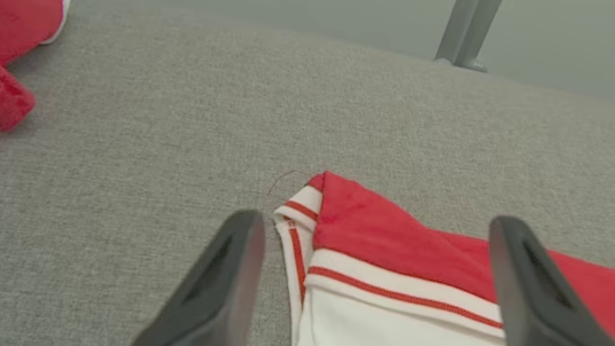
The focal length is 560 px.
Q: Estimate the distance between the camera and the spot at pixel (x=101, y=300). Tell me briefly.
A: Roughly 0.207 metres from the viewpoint.
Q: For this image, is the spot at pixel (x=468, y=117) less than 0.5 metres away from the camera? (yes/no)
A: Yes.
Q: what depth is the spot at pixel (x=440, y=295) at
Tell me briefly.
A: Its depth is about 0.216 metres.
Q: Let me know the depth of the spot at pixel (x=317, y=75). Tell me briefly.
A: Estimated at 0.375 metres.
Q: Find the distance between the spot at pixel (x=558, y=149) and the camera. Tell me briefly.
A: About 0.364 metres.
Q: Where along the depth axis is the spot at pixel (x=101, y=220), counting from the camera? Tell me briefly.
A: Depth: 0.235 metres.
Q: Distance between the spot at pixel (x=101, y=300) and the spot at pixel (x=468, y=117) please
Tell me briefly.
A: Roughly 0.261 metres in a straight line.
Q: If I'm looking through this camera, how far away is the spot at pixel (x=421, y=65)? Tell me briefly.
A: It's 0.444 metres away.
